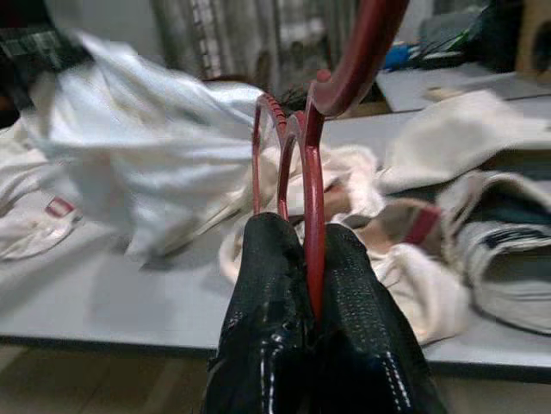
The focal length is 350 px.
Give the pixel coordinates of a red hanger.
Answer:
(311,164)

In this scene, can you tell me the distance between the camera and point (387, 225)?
32.4 centimetres

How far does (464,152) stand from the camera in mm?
356

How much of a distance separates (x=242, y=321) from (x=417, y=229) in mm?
283

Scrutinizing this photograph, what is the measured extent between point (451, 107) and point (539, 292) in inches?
10.68

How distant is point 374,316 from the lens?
2.32 inches

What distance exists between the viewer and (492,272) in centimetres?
24.9

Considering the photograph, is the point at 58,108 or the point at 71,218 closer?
the point at 58,108

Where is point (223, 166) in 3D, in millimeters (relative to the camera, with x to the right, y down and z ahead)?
(-48, -37, 326)

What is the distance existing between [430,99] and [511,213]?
0.681 meters

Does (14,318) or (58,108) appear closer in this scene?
(58,108)

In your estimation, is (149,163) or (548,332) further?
(149,163)

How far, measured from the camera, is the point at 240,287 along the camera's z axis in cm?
6.6

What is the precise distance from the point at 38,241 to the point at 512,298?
1.840ft

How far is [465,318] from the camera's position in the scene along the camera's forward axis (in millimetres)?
250

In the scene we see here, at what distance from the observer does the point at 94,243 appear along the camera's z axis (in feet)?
1.566

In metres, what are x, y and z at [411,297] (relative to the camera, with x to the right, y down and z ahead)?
(0.105, 0.070, 0.265)

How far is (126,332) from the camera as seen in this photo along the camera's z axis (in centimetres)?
30.8
